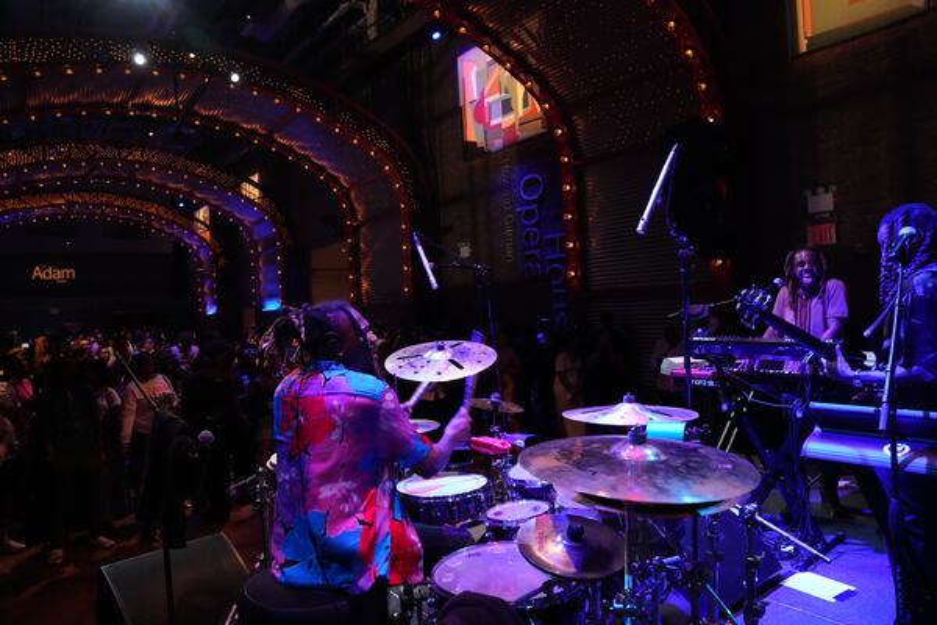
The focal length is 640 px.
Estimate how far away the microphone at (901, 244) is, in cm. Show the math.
Edges: (912, 226), (896, 264)
Actual size across the view ≈ 17.0 cm
Apparent size = √((912 - 896)² + (264 - 226)²) = 41 px
Depth = focal length · actual size / apparent size = 640 · 17.0 / 41 = 265.4 cm
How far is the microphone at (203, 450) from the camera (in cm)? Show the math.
Edges: (203, 429), (203, 488)
Actual size across the view ≈ 23.8 cm
Apparent size = 488 - 429 = 59 px
Depth = focal length · actual size / apparent size = 640 · 23.8 / 59 = 258.2 cm
